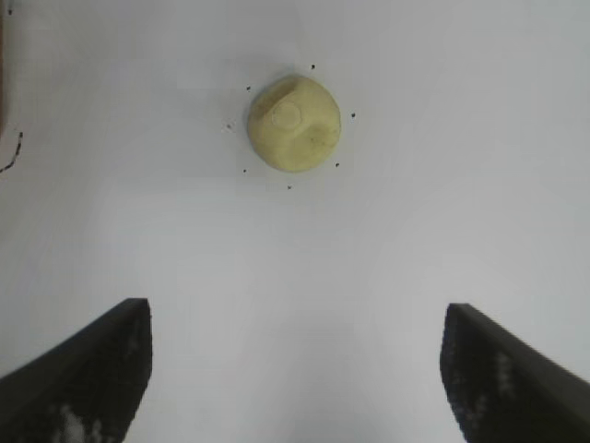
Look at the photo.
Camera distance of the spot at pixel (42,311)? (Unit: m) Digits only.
0.347
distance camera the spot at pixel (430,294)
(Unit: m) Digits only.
0.328
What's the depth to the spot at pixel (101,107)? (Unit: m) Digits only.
0.342
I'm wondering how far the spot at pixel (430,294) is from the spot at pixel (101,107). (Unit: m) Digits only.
0.267
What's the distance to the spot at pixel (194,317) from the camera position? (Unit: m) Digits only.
0.340
